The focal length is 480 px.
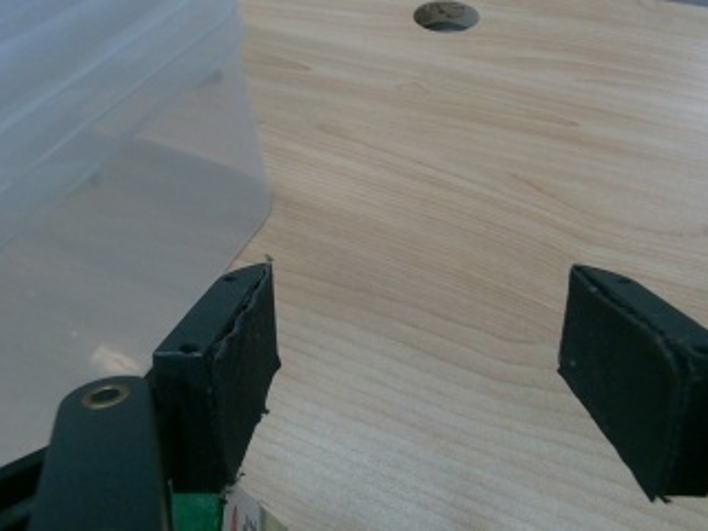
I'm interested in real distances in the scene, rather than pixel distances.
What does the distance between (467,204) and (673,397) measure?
7.20 inches

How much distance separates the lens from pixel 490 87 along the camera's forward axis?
0.993 ft

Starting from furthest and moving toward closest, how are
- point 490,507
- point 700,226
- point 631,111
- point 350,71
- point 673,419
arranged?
point 350,71
point 631,111
point 700,226
point 490,507
point 673,419

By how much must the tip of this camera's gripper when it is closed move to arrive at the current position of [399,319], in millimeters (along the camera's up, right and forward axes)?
(-17, 5, 93)

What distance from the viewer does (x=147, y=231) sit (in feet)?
0.569

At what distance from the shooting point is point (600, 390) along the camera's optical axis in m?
0.087

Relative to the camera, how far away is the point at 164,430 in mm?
68

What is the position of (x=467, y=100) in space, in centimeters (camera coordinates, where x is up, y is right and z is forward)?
(10.3, 7.1, 29.5)

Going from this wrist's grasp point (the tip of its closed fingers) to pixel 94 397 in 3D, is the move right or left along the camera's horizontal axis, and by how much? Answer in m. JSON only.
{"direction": "left", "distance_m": 0.050}

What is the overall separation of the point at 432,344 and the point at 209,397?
0.459 ft

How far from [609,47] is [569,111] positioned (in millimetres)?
87

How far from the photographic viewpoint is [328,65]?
12.91 inches

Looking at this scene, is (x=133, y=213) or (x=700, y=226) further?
(x=700, y=226)

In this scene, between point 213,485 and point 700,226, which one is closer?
point 213,485

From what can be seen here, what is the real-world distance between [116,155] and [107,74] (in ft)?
0.078

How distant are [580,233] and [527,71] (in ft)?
0.465

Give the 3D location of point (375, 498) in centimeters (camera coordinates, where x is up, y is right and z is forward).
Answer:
(-7.9, 0.7, 16.3)

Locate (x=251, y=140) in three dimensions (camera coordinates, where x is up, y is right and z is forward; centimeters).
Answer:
(5.5, -4.5, 21.3)

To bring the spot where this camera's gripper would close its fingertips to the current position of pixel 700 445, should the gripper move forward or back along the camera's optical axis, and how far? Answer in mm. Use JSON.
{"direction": "back", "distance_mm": 45}

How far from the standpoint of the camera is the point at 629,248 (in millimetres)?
219

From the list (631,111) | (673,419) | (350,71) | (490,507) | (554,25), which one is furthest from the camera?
(554,25)

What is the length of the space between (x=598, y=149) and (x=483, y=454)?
7.29 inches

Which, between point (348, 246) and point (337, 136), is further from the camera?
point (337, 136)

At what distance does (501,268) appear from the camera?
21.7 centimetres

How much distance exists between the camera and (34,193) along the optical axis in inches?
4.99

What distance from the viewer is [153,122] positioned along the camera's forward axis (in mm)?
156

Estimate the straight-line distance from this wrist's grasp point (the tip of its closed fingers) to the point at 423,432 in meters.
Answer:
0.085
